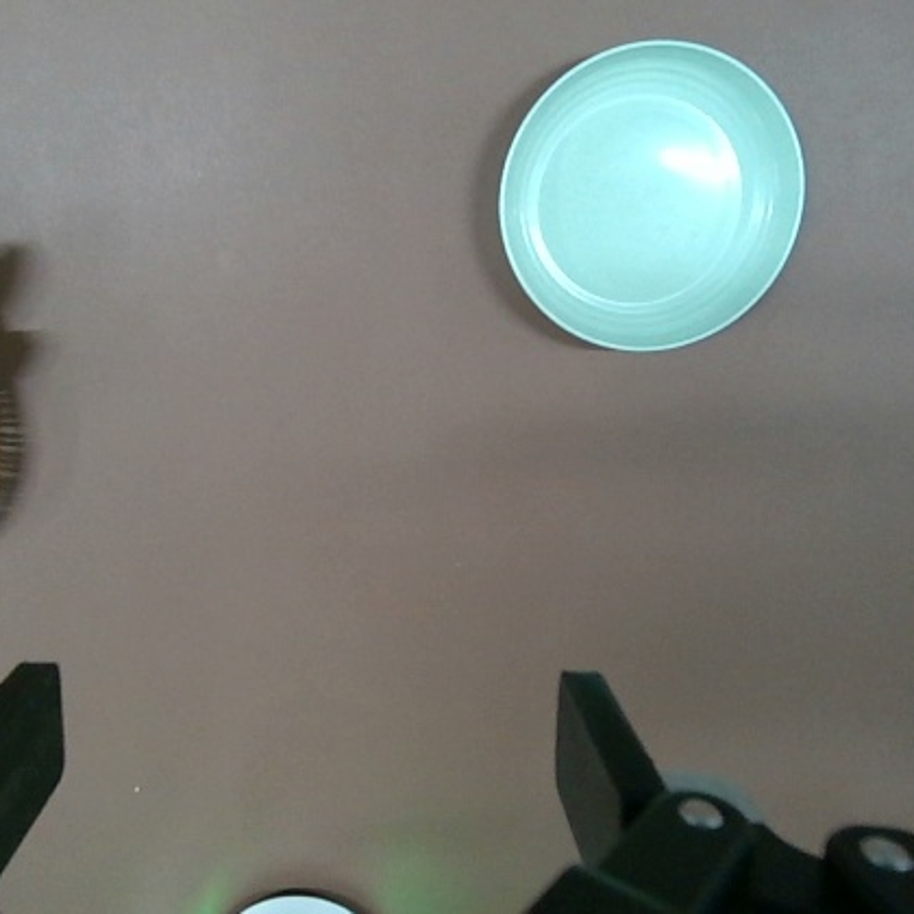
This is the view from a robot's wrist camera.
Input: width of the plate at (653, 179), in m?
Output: approximately 0.198 meters
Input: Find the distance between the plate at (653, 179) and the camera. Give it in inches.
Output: approximately 22.3 inches
